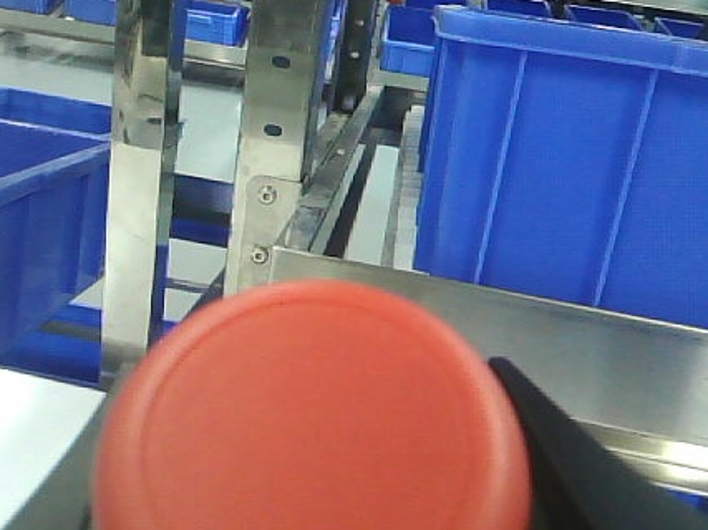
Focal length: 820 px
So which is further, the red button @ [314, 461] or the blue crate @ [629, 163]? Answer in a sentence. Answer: The blue crate is the farther one.
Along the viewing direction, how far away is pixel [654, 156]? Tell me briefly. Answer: Roughly 44.9 centimetres from the viewpoint.
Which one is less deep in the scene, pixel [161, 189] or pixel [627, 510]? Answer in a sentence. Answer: Pretty sure it's pixel [627, 510].
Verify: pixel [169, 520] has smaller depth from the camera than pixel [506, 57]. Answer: Yes.
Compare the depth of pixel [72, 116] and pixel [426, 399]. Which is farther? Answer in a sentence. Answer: Pixel [72, 116], it's more distant.
